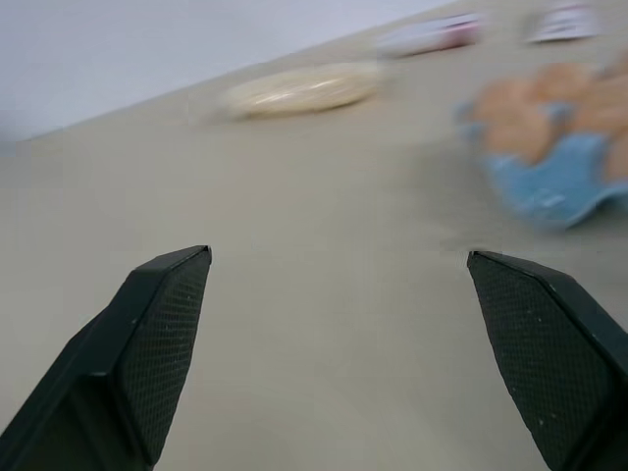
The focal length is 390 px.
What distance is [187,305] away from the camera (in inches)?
3.33

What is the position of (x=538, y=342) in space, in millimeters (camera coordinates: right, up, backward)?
(42, -20, -72)

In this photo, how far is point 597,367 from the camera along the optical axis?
0.195 ft

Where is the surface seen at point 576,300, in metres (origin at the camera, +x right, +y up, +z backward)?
(0.047, -0.011, -0.069)

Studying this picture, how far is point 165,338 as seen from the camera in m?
0.07

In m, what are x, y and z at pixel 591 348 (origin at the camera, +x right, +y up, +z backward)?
(0.044, -0.018, -0.060)

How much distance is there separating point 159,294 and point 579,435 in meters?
0.07

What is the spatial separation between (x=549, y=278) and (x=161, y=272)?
0.247 feet

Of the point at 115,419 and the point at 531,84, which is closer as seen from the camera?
the point at 115,419

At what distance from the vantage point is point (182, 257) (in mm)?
86

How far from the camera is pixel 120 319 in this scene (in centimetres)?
6.4

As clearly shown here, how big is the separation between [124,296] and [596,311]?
0.08 metres

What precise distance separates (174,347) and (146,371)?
11 millimetres

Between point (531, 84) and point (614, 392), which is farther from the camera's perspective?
point (531, 84)

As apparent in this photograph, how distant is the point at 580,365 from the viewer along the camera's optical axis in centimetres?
6.2

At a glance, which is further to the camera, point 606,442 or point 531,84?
point 531,84

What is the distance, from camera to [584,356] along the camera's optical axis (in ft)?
0.20

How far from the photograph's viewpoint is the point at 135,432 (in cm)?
6.2

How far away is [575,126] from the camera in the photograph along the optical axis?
0.21m
